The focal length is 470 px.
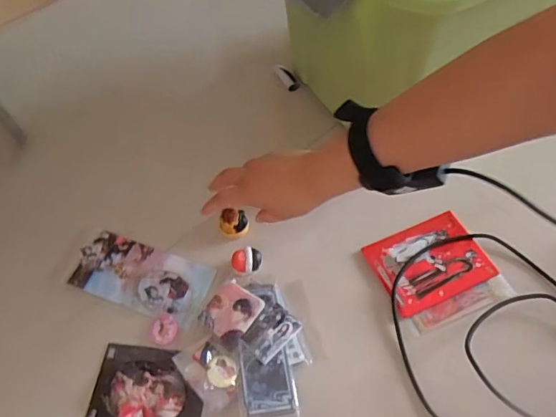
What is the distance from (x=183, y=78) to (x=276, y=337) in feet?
2.765

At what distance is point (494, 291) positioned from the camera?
1.733 feet

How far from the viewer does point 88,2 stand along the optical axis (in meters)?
0.993

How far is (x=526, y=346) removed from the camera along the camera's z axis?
492 mm

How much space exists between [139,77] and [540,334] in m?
0.980

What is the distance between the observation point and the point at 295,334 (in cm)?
50.8

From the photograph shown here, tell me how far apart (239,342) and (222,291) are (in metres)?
0.063

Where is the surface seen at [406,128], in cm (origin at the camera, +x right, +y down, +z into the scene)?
(9.6, -6.0, 35.1)

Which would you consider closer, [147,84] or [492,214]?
[492,214]

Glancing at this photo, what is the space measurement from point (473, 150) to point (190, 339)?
1.143ft

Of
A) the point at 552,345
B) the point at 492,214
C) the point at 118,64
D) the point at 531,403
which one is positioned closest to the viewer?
the point at 531,403

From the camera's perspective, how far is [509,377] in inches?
18.25

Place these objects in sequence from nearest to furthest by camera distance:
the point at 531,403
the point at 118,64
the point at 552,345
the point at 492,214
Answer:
the point at 531,403 → the point at 552,345 → the point at 492,214 → the point at 118,64

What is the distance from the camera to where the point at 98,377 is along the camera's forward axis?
505 mm

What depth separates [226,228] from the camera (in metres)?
0.574

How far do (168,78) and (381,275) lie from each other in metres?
0.827

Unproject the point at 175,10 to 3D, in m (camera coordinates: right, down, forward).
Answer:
(-0.239, -0.460, 1.093)

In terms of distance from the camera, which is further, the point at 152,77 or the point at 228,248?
the point at 152,77

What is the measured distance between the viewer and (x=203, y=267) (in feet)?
1.842

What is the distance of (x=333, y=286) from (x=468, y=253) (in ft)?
0.535

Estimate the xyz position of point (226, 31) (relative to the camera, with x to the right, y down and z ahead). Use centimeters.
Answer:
(-12.7, -43.3, 114.8)

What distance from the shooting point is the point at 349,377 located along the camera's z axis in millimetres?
487
